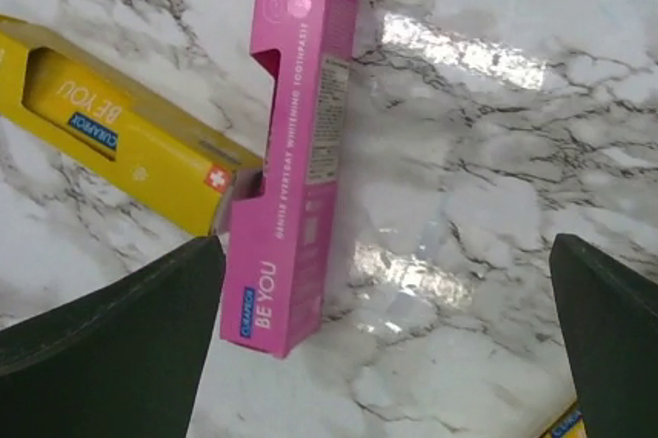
The correct sideways move for the gripper to avoid the pink carton near [303, 13] is to the right.
Horizontal move in the image needed to bring the pink carton near [303, 13] to the yellow carton near [29, 74]: left.
